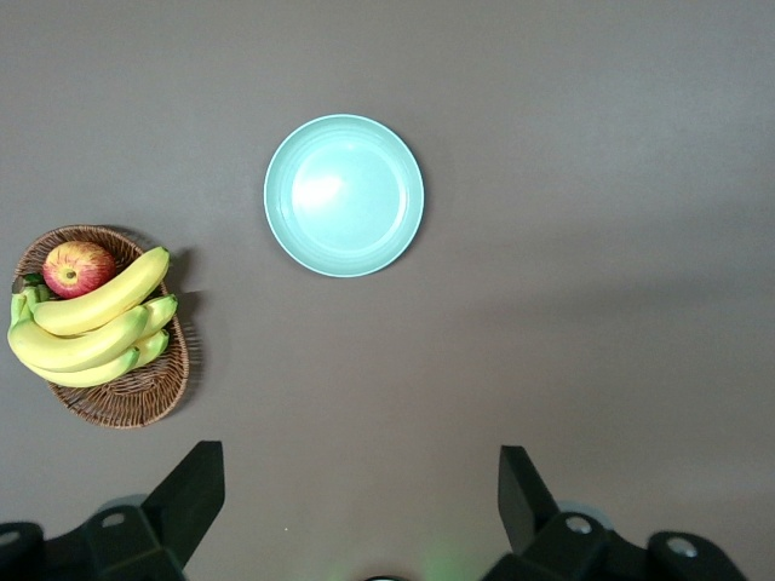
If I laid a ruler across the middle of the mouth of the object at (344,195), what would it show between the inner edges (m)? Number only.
0.185

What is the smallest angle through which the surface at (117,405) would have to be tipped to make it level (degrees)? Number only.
30

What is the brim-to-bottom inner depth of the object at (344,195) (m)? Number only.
0.017

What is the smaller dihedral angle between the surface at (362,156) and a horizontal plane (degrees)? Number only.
3

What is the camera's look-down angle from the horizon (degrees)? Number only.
79

